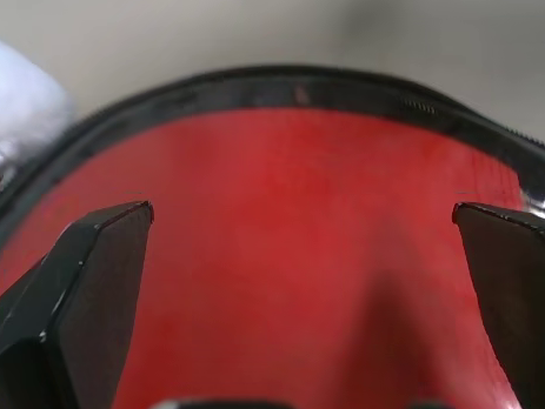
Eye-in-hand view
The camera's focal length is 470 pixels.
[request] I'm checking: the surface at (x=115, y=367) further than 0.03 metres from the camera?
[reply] Yes
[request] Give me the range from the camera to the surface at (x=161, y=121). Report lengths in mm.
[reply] 160
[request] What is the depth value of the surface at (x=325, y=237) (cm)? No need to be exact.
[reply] 13
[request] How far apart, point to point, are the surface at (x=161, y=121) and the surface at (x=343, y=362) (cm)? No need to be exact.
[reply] 10
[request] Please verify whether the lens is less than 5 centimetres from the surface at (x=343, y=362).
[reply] No
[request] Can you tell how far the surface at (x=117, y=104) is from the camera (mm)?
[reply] 164
